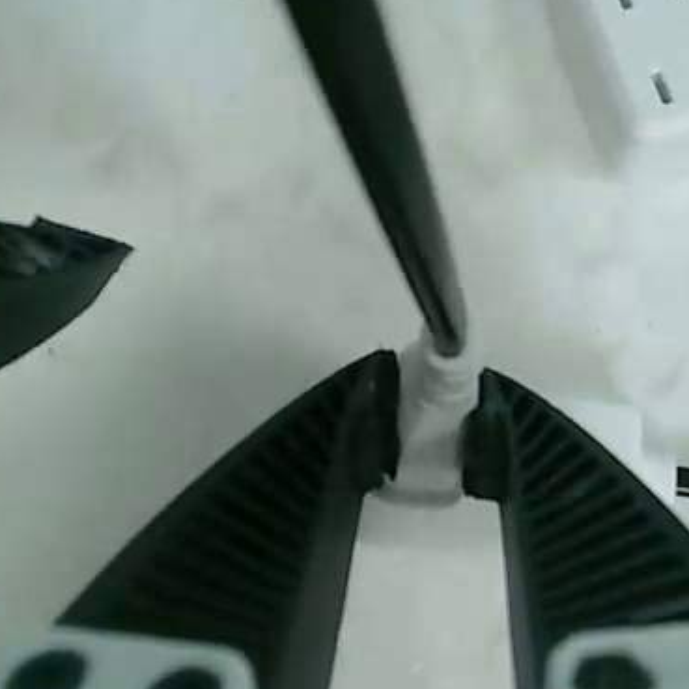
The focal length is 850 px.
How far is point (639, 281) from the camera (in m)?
0.16
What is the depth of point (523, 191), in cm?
16.3
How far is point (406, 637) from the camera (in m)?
0.14
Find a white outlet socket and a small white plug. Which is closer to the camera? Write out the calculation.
White outlet socket: at (648, 27), depth ≈ 16.5 cm
Small white plug: at (432, 445), depth ≈ 12.4 cm
Compare the depths: 12.4 < 16.5
Closer: small white plug
